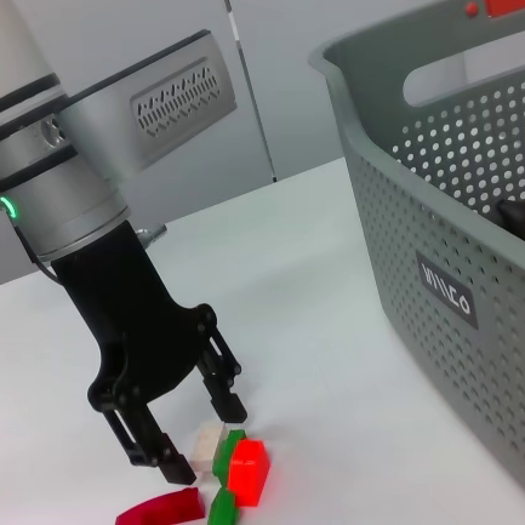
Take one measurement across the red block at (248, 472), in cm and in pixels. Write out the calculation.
Actual span ~ 2.2 cm
Edge pixels: (229, 469), (266, 476)
Span in the image = sqrt((266 - 229)**2 + (476 - 469)**2) = 38 px
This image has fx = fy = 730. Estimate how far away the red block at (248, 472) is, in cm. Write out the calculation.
Depth = focal length * actual span / span in the image = 730 * 2.2 / 38 = 42.3 cm
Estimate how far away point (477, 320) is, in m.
0.335
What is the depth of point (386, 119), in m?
0.501
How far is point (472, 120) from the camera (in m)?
0.523
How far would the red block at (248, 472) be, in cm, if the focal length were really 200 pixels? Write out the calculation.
Depth = focal length * actual span / span in the image = 200 * 2.2 / 38 = 11.6 cm
